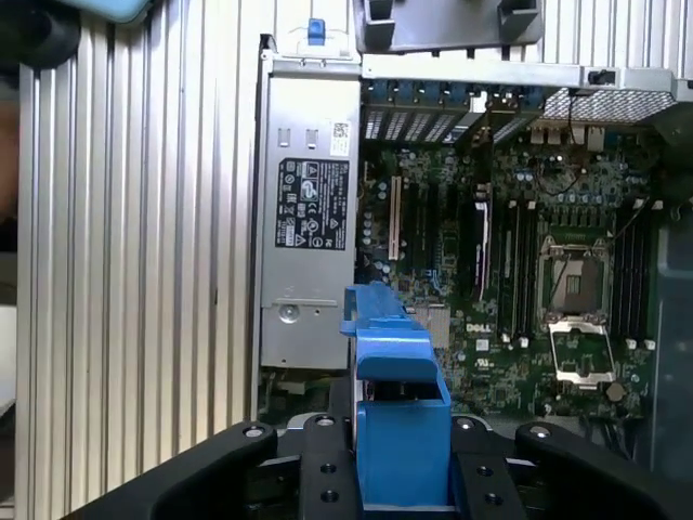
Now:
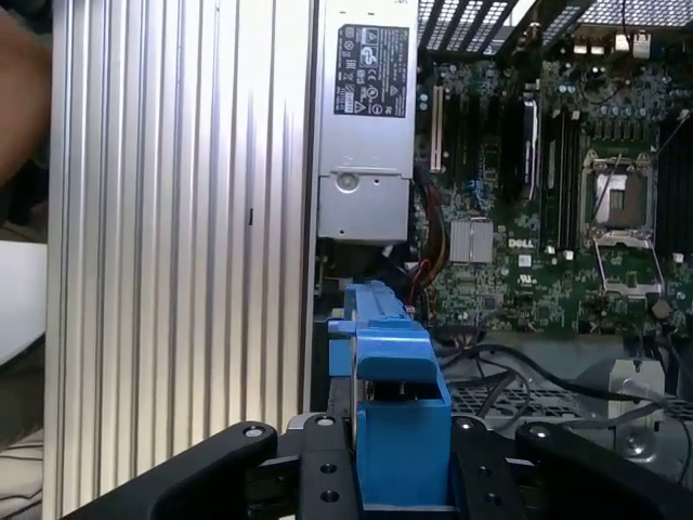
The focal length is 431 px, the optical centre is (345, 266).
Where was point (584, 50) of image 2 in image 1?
[541, 140]
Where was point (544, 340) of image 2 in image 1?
[501, 420]
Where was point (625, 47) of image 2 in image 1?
[580, 139]
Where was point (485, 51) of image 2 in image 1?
[443, 141]
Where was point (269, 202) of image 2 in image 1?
[233, 287]
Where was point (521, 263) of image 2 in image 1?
[478, 347]
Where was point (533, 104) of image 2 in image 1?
[484, 207]
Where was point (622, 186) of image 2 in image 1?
[578, 272]
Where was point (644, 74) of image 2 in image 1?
[601, 161]
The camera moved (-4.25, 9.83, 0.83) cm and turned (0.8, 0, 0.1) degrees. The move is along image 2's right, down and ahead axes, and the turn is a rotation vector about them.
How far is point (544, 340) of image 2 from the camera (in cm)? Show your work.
In image 1: (501, 420)
Lens distortion: small
Corrected for the turn = (501, 420) rotated by (-0.8, 0, -0.1) degrees = (502, 427)
Shift in y = 427 - 340 = 87 px
Pixels from centre = 427 - 266 = 161 px
Depth = (focal length · move down - pixels from centre · move ahead) / shift = (431 · 9.83 - 161 · 0.83) / 87 = (4236.73 - 133.63) / 87 = 4103.1 / 87 = 47.2 cm
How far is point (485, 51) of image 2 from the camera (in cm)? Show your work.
In image 1: (443, 141)
Lens distortion: small
Corrected for the turn = (443, 141) rotated by (-0.8, 0, -0.1) degrees = (442, 147)
Shift in y = 147 - 51 = 96 px
Pixels from centre = 147 - 266 = -119 px
Depth = (focal length · move down - pixels from centre · move ahead) / shift = (431 · 9.83 - (-119) · 0.83) / 96 = (4236.73 - (-98.77)) / 96 = 4335.5 / 96 = 45.2 cm
